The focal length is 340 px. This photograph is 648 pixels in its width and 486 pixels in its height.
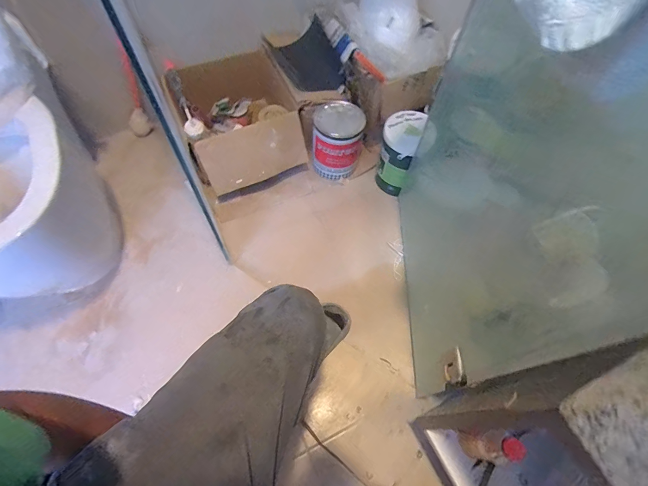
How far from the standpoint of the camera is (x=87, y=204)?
2.818ft

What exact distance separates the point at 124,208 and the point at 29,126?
0.530 m

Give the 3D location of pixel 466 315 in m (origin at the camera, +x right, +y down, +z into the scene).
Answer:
(0.386, 0.198, 0.926)

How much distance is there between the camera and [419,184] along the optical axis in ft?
3.633

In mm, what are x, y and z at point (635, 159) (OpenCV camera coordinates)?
(725, -195, 793)

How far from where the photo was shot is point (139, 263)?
3.370 feet

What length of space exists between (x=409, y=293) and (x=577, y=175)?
52.6 cm

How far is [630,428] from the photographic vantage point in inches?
8.13

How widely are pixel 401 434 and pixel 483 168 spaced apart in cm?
73.3

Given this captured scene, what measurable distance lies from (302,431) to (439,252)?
0.605 meters

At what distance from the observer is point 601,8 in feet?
0.694

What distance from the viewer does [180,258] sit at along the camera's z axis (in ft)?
3.390

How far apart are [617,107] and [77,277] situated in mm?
1463

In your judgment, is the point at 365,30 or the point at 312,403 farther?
the point at 365,30

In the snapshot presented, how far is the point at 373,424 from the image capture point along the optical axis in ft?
2.756

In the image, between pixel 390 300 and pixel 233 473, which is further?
pixel 390 300

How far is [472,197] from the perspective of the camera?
95.6 cm

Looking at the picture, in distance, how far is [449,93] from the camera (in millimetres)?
1081

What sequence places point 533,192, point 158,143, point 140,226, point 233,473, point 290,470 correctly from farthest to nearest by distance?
1. point 158,143
2. point 140,226
3. point 533,192
4. point 290,470
5. point 233,473

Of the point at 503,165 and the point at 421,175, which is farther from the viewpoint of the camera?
the point at 421,175

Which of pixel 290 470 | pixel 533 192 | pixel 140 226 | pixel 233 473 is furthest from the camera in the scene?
pixel 140 226

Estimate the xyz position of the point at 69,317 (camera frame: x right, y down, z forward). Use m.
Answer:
(-0.720, 0.210, 0.964)

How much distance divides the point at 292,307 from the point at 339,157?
0.814 meters
